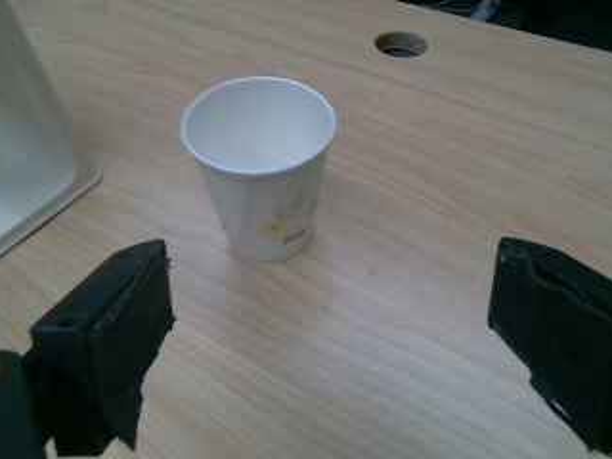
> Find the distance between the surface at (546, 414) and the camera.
Around 19.0 cm.
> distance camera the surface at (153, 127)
About 31.5 cm.
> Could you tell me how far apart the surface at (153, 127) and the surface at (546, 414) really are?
Looks like 30.5 cm.
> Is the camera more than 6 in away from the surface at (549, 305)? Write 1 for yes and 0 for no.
0
